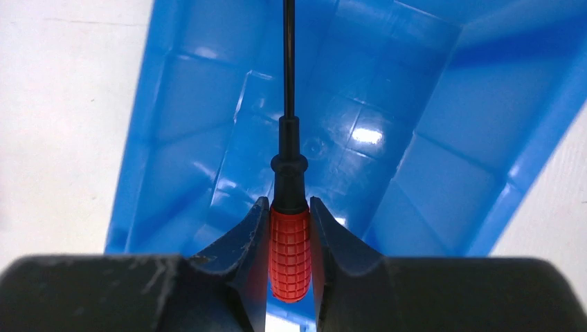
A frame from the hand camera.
Is a red ribbed handle in the frame?
Yes.
